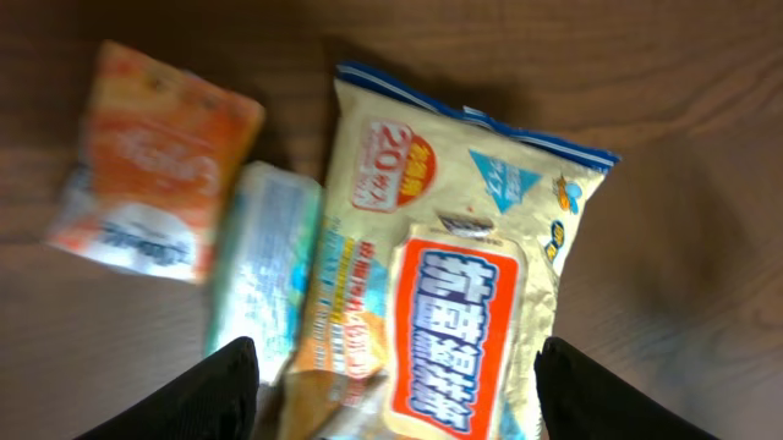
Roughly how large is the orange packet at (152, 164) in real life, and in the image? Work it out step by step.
Actual size: about 7.2 cm
Endpoints: (116, 266), (186, 72)
Size in pixels = sqrt((186 - 116)^2 + (266 - 72)^2) = 206 px
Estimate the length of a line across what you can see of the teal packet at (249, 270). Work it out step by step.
Actual size: about 3.5 cm
Endpoints: (215, 264), (305, 281)
Size in pixels = sqrt((305 - 215)^2 + (281 - 264)^2) = 92 px
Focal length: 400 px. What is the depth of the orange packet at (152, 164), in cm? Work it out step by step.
Distance = focal length * actual size / size in pixels = 400 * 7.2 / 206 = 14.0 cm
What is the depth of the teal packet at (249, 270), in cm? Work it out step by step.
Distance = focal length * actual size / size in pixels = 400 * 3.5 / 92 = 15.2 cm
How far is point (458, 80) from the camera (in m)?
0.21
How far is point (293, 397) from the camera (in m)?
0.17
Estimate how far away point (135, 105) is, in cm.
13.2
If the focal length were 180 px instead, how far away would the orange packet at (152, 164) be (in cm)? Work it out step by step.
Distance = focal length * actual size / size in pixels = 180 * 7.2 / 206 = 6.3 cm
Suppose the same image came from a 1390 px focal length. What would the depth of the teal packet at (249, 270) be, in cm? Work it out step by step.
Distance = focal length * actual size / size in pixels = 1390 * 3.5 / 92 = 52.9 cm
